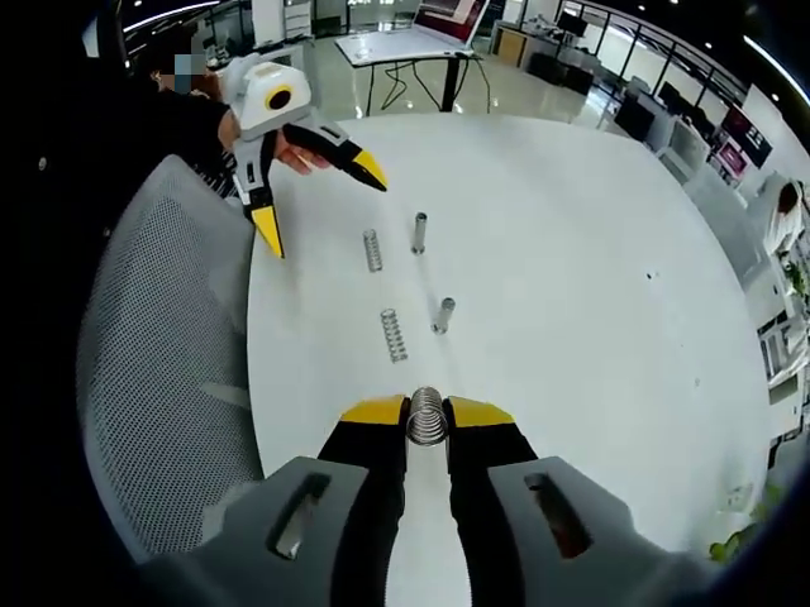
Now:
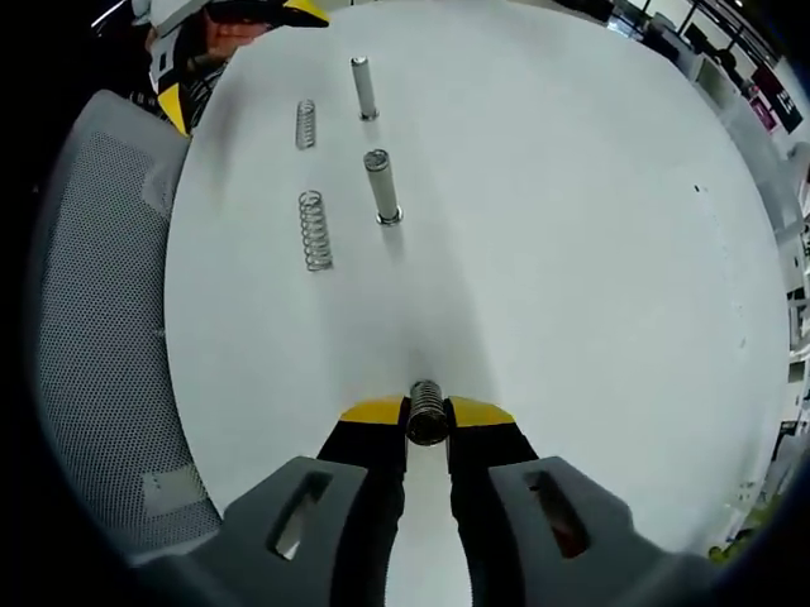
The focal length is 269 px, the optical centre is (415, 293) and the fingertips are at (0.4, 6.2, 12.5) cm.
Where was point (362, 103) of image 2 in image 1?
[414, 239]
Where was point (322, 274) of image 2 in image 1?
[398, 363]
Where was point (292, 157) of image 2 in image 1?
[366, 276]
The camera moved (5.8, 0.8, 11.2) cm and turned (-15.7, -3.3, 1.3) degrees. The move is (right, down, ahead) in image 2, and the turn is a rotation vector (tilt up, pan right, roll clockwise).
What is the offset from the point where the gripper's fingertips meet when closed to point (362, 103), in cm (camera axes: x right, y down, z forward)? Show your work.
Same point in image 1: (414, 239)
Lens distortion: too large to triangulate
Estimated depth ≈ 17.2 cm
Right of the camera ≈ -4.2 cm
Down from the camera ≈ -15.1 cm
Offset = (right, down, depth) - fingertips = (-4.2, -15.1, 17.2) - (0.4, 6.2, 12.5) = (-4.6, -21.3, 4.7) cm
Between the fingers? no
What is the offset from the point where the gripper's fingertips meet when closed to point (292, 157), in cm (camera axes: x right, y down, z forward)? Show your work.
Same point in image 1: (366, 276)
Lens distortion: too large to triangulate
Estimated depth ≈ 18.3 cm
Right of the camera ≈ -10.0 cm
Down from the camera ≈ -11.1 cm
Offset = (right, down, depth) - fingertips = (-10.0, -11.1, 18.3) - (0.4, 6.2, 12.5) = (-10.4, -17.3, 5.8) cm
Between the fingers? no
